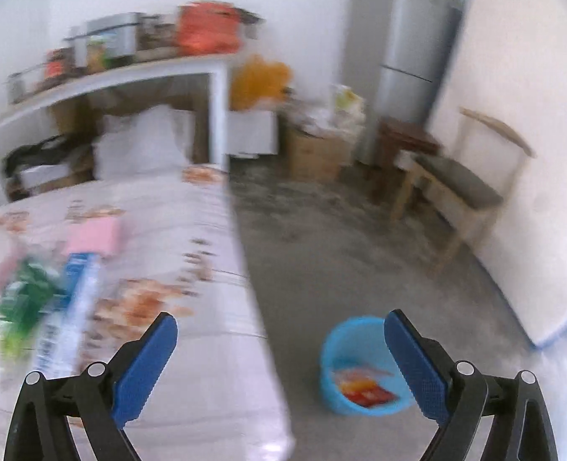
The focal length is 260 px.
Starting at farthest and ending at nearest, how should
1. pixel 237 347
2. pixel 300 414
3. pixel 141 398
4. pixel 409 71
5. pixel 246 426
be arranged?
pixel 409 71
pixel 300 414
pixel 237 347
pixel 246 426
pixel 141 398

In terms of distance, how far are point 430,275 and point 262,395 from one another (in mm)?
1091

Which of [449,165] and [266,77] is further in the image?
[266,77]

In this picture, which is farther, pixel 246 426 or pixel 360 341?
pixel 360 341

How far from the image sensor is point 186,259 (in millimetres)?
350

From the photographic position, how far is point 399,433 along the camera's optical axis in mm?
530

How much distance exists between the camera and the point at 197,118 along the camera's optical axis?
1.281 metres

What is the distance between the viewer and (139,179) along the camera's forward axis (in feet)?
1.658

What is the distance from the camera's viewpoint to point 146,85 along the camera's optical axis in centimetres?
146.6

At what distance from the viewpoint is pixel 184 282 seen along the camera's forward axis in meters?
0.318

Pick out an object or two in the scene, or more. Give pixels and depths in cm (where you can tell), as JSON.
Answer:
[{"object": "pink packet", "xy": [92, 234], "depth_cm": 32.2}, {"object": "blue basket", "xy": [338, 346]}]

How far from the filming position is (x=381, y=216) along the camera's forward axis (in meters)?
1.352

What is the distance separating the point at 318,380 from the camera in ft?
2.198

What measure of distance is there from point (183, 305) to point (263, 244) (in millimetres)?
792

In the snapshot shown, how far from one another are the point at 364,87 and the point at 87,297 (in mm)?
1866

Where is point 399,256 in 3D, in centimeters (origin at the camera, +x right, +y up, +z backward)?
(54.8, -11.9, -112.6)

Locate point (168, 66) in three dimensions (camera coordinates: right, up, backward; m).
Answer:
(-0.324, 0.474, -0.574)

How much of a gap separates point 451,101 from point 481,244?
902 mm
